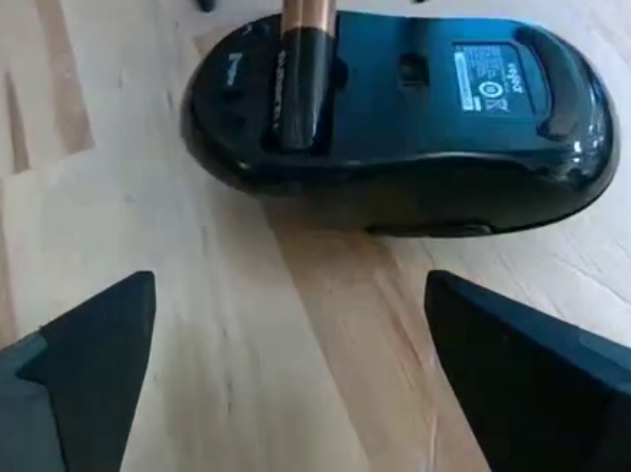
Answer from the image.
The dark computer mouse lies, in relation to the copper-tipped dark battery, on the right side of it in the image.
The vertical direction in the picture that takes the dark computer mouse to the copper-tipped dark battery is up.
